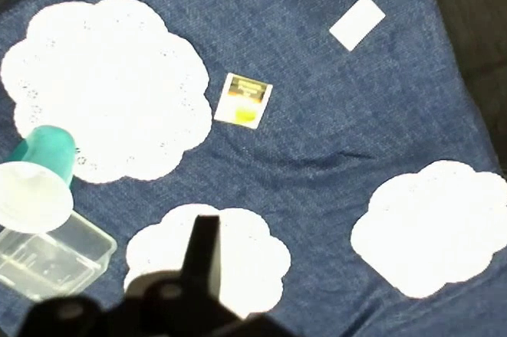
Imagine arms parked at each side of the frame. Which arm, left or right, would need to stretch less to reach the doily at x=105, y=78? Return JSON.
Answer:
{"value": "left"}
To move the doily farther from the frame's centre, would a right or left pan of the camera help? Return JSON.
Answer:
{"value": "right"}
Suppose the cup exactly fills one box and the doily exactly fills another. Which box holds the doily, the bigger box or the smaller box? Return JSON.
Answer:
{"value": "the bigger box"}
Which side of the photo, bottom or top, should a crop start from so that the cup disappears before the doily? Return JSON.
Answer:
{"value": "bottom"}
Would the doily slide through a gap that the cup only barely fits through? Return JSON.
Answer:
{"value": "no"}
